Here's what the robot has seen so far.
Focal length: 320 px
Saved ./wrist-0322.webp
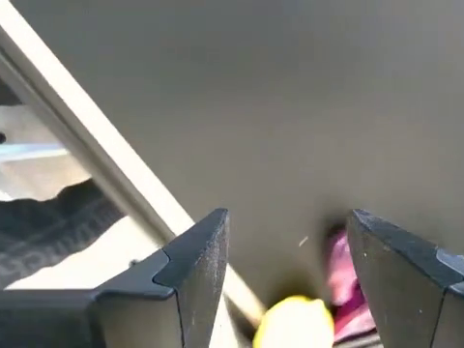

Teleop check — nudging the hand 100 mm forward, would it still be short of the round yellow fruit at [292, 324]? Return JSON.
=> {"answer": false}
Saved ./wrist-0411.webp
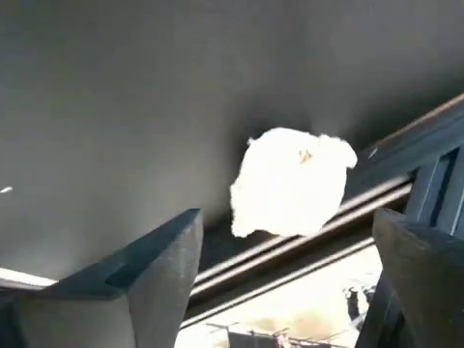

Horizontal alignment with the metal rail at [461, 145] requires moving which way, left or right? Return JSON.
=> {"answer": "right"}
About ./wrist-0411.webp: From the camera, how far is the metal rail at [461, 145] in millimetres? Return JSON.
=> {"answer_mm": 142}
